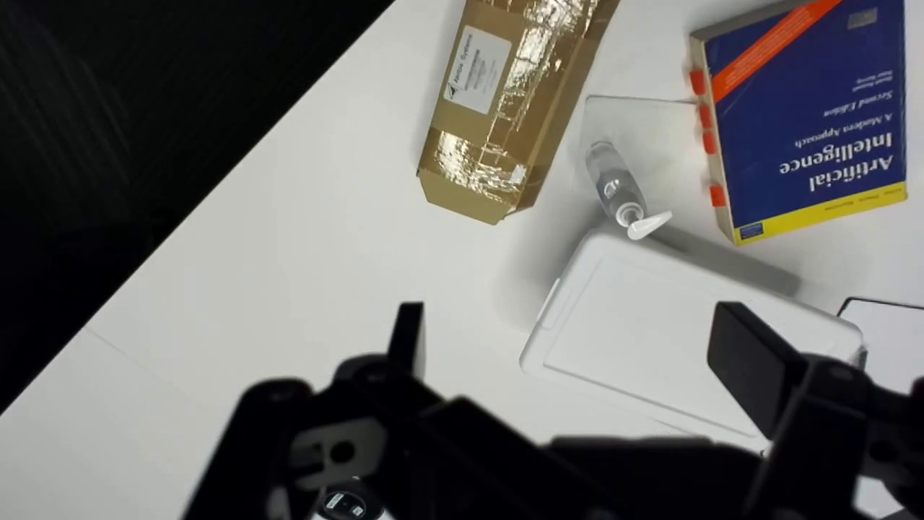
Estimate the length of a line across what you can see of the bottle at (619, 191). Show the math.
True size ~ 4.0 cm
Opposite edges: (603, 206), (634, 179)
Size in the image = sqrt((634 - 603)**2 + (206 - 179)**2) = 41 px
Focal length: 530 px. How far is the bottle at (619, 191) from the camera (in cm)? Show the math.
Depth = focal length * true size / size in the image = 530 * 4.0 / 41 = 51.7 cm
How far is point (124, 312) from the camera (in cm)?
79.8
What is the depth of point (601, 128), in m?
0.61
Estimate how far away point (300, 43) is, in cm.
131.9
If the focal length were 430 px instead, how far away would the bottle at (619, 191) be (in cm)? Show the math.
Depth = focal length * true size / size in the image = 430 * 4.0 / 41 = 42.0 cm
